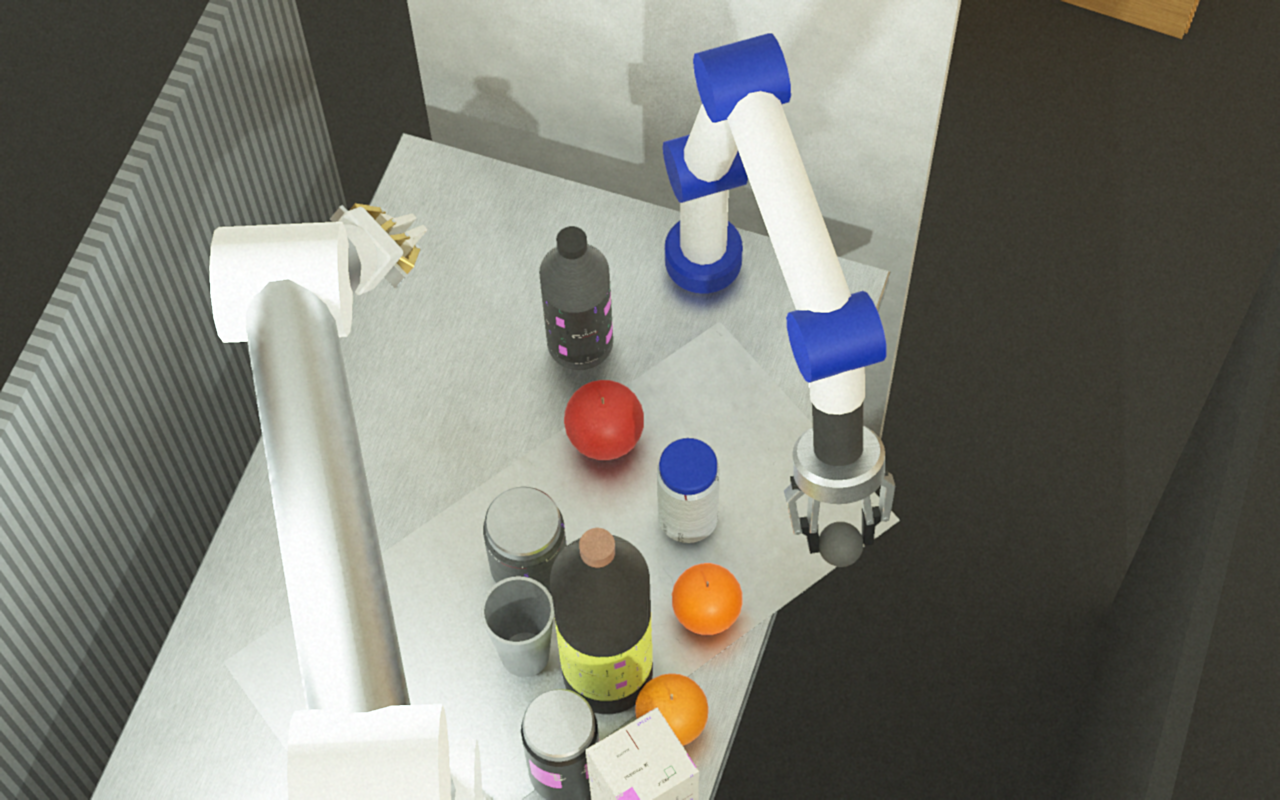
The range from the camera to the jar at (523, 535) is 2.1 meters.
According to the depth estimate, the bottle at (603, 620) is 1.9 meters from the camera.
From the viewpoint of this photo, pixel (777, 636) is 2.9 meters away.
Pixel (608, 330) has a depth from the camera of 2.3 meters.
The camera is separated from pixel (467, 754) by 1.9 meters.
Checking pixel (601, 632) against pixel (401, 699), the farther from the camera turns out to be pixel (601, 632).
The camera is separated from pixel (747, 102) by 1.9 meters.
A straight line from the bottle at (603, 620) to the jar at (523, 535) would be 0.2 meters long.
